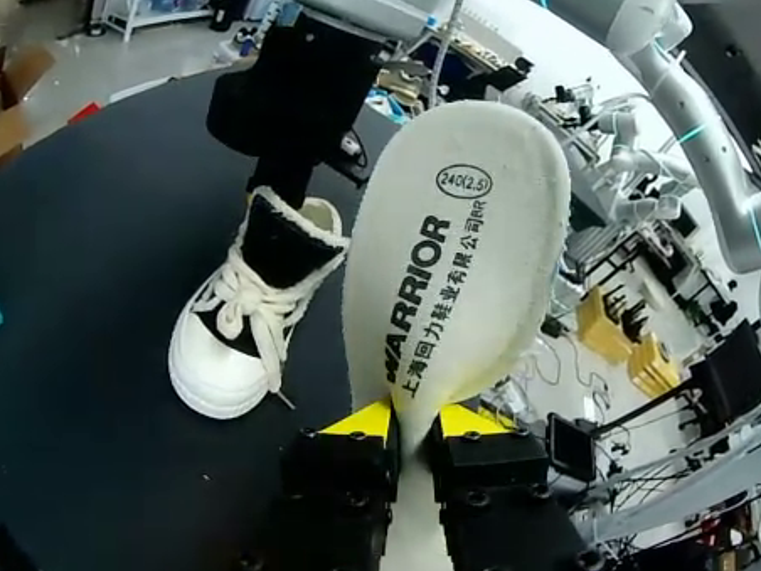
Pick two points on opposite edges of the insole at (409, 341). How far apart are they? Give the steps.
True span ~ 5.4 cm
Edges: (343, 323), (509, 368)
Span in the image = sqrt((509 - 343)**2 + (368 - 323)**2) = 172 px
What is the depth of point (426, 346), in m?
0.10
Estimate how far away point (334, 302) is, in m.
0.38
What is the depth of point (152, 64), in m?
1.65
